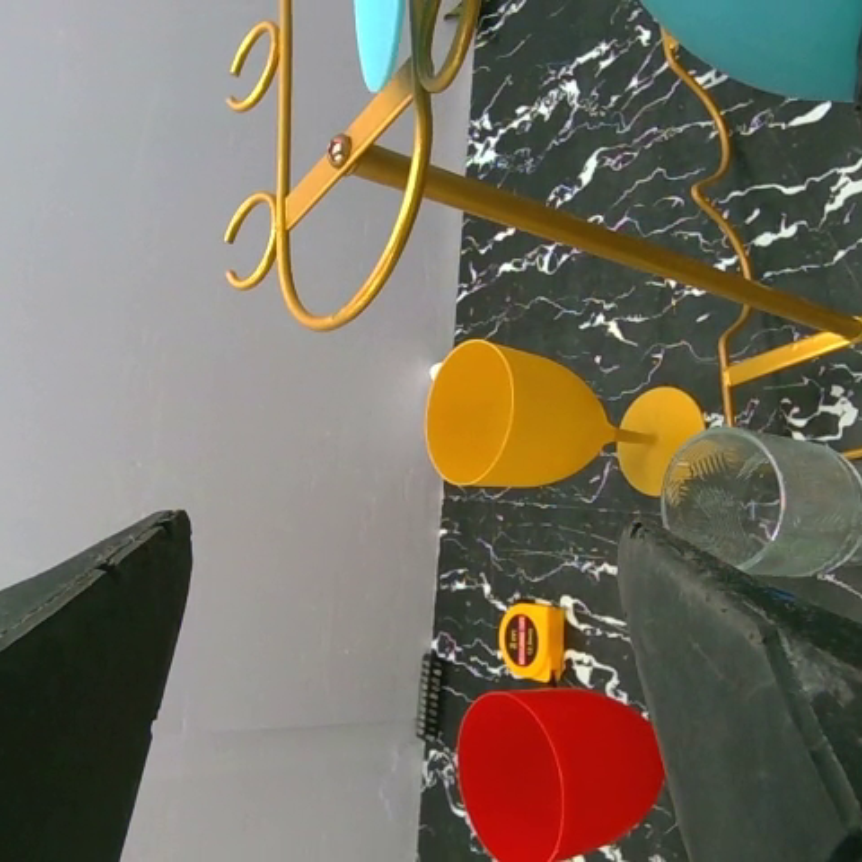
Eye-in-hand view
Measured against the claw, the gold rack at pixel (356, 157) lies left.
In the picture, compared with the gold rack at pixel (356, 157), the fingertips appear lower.
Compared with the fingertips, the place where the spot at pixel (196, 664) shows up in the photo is lower.
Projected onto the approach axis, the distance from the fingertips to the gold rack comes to 11.9 centimetres.
